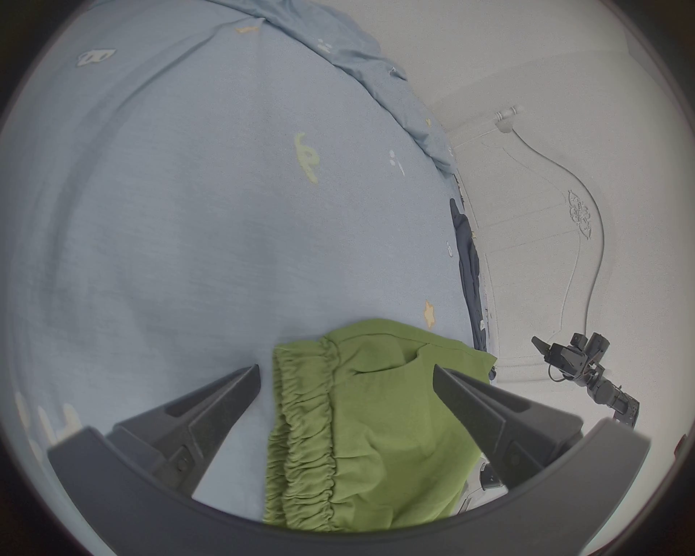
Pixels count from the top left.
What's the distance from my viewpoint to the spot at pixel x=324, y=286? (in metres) 0.122 metres
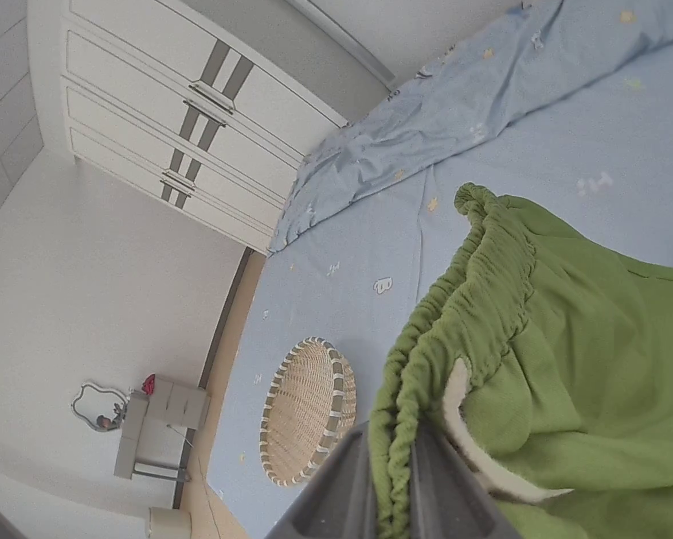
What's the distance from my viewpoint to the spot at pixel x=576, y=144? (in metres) 0.339 metres
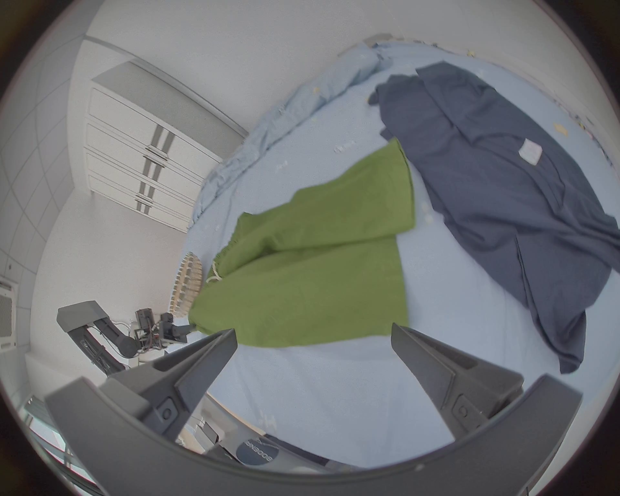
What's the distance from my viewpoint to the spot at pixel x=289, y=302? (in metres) 0.267 metres
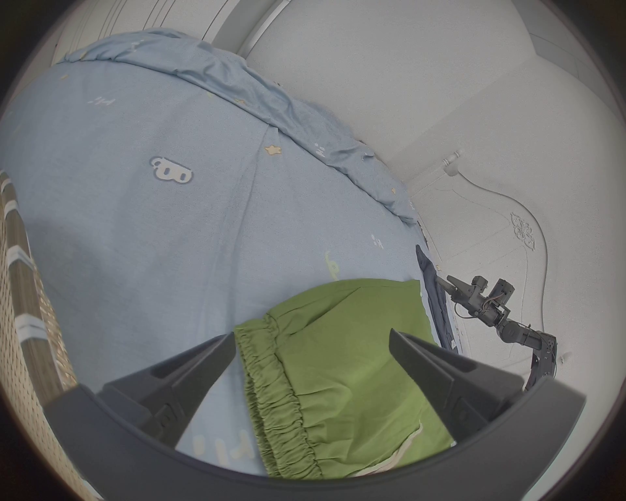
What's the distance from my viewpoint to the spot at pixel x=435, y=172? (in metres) 1.007 metres
